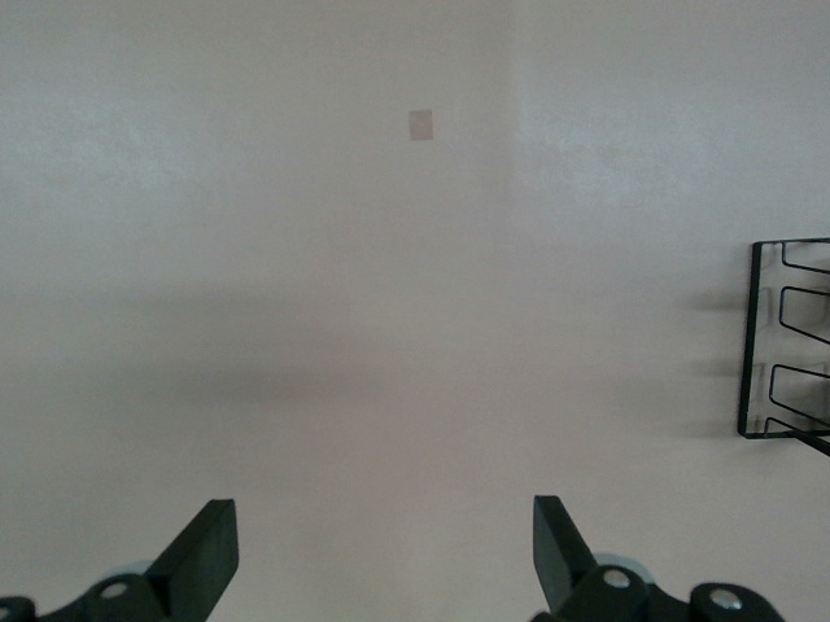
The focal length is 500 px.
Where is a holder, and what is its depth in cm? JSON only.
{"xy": [783, 338], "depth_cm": 56.1}
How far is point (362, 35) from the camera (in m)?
0.499
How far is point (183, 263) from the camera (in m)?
0.544
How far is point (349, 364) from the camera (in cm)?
56.7
